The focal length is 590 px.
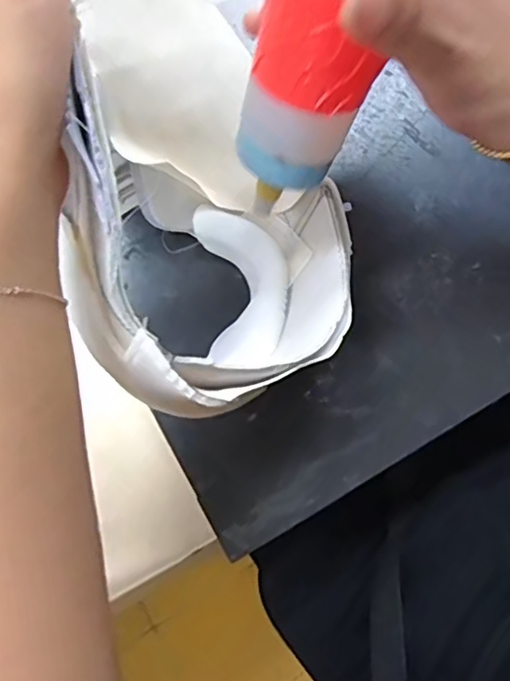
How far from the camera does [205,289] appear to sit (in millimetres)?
350

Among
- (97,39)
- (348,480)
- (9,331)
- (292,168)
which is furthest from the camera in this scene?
(348,480)

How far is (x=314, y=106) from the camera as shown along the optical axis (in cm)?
22.1

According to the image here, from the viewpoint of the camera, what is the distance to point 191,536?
14.53 inches

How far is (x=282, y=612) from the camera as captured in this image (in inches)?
20.35

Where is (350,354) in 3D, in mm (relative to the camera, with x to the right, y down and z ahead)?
(58, 8, 350)

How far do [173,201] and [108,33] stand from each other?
0.09m

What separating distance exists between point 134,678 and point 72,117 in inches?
40.79

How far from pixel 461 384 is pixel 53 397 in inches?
9.35

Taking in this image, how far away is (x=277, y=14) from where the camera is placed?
202 millimetres

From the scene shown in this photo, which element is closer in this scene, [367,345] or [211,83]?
[211,83]

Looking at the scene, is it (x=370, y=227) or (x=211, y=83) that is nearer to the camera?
(x=211, y=83)

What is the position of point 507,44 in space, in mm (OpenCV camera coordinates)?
(98, -115, 213)

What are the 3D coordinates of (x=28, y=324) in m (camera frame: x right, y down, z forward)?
(-0.069, -0.006, 0.188)

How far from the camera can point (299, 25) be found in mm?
200

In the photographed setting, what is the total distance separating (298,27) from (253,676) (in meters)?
1.16

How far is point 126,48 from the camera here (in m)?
0.28

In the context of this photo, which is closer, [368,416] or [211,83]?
[211,83]

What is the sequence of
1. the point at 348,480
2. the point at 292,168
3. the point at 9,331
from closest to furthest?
the point at 9,331 < the point at 292,168 < the point at 348,480

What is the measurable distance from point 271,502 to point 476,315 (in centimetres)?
16.5

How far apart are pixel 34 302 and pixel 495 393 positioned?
0.26 metres

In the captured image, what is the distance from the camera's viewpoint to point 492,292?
348mm

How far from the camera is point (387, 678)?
1.247 ft
